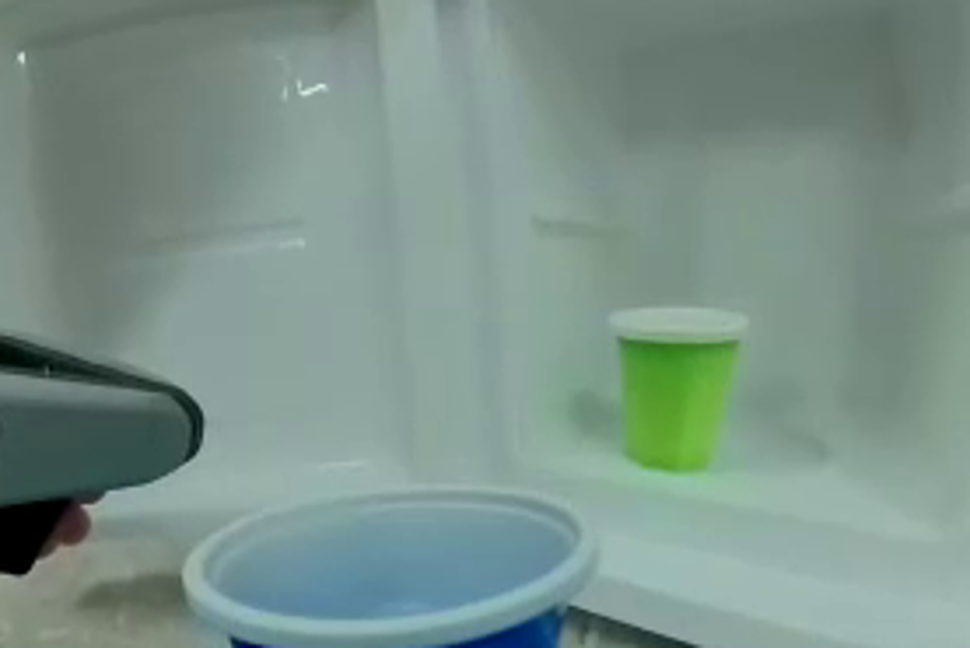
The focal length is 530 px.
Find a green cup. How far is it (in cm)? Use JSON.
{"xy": [677, 390], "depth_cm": 25.6}
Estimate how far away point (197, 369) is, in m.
0.319
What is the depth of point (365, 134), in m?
0.285
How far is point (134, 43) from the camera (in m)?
0.266
